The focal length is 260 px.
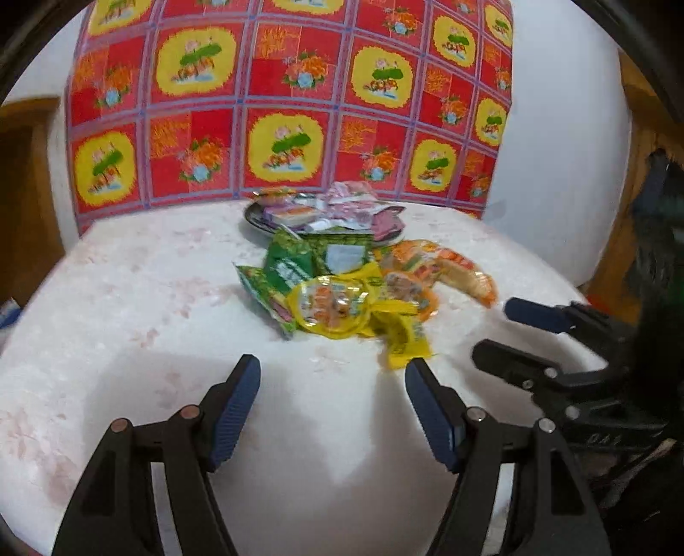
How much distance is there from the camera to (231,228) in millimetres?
268

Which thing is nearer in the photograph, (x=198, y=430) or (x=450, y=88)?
(x=198, y=430)

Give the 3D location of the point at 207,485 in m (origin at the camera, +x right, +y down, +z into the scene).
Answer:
(-0.032, 0.050, 0.048)

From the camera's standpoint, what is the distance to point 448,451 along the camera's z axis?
6.4 centimetres

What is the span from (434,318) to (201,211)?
30.7 centimetres

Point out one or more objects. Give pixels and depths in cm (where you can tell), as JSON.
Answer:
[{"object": "long orange packet", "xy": [464, 274], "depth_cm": 20.9}, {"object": "pale marble table", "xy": [128, 300], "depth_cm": 15.2}, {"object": "dark plate", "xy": [252, 218]}]

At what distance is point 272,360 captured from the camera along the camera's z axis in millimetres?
134

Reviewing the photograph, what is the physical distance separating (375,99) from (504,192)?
1.525ft

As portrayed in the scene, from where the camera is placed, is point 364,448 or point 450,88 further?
point 450,88

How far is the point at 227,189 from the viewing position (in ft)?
1.18

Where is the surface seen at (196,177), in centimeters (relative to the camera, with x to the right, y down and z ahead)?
(-20.2, -17.1, 32.8)

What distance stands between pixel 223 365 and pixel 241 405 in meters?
0.04

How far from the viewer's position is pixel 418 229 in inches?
13.13

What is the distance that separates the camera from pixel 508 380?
10.6cm

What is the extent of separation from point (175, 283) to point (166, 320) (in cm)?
4.3

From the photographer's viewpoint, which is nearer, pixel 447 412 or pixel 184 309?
pixel 447 412

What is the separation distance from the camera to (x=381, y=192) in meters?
0.46

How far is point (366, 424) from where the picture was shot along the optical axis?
0.11 meters
